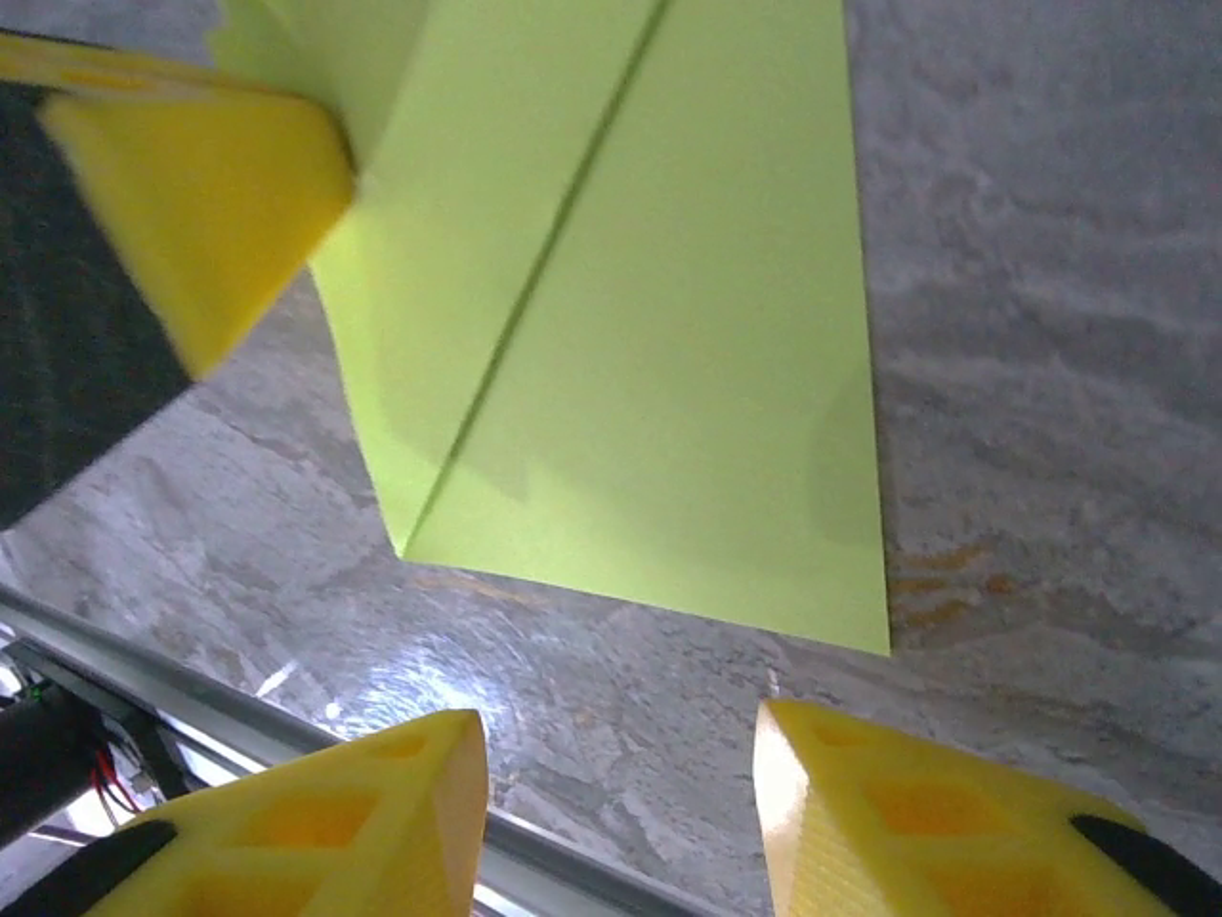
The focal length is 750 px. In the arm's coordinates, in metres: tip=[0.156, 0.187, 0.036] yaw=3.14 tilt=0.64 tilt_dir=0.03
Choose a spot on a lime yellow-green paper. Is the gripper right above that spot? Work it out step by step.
Lime yellow-green paper: at (587, 276)
Where the gripper would land: (720, 634)
Offset right in the image ~ -0.021 m
Offset up in the image ~ 0.051 m
Image right, in the arm's axes = (cos(yaw), sin(yaw)) = (cos(3.14), sin(3.14)) = (-1.000, 0.002)
Image up, in the arm's axes = (-sin(yaw), cos(yaw)) = (-0.002, -1.000)
Move = offset right * image right + offset up * image up = -0.021 * (-1.000, 0.002) + 0.051 * (-0.002, -1.000) = (0.021, -0.051) m
Goal = tip + move = (0.156, 0.187) + (0.021, -0.051) = (0.177, 0.136) m
Length of the move = sqrt(0.021**2 + (-0.051)**2) = 0.055 m
Lined up (within 0.02 m)? 0.055 >= 0.02, so no
